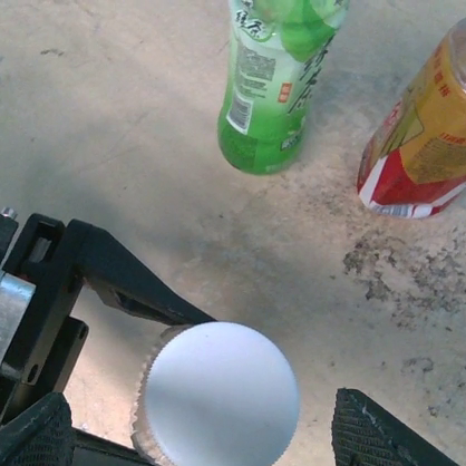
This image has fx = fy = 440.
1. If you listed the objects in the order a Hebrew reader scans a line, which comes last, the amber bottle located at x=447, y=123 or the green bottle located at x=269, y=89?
the green bottle
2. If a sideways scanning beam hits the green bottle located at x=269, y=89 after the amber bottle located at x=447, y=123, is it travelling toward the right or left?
left
